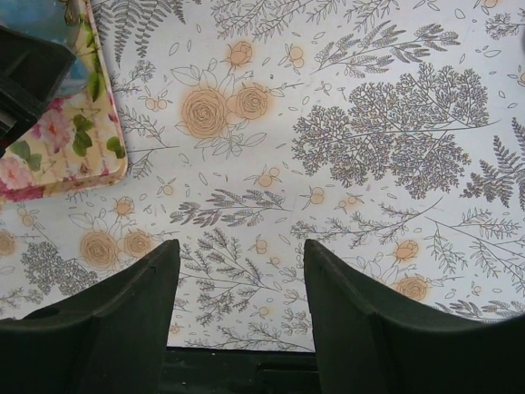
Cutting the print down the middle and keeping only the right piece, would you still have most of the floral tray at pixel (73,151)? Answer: no
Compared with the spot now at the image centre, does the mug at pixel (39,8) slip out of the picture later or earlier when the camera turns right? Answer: earlier
